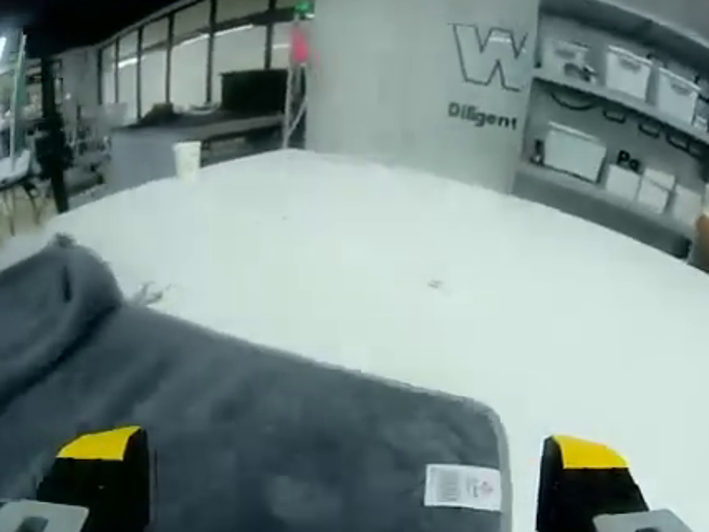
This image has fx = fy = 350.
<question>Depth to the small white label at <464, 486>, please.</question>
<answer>Roughly 177 millimetres.</answer>
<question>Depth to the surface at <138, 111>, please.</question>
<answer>Roughly 4530 millimetres.</answer>
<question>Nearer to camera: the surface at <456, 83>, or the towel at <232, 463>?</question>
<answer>The towel at <232, 463>.</answer>
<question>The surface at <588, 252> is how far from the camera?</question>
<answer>Roughly 573 millimetres.</answer>
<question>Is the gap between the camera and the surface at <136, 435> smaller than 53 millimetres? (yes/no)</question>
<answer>No.</answer>
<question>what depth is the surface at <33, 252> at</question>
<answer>Roughly 390 millimetres.</answer>
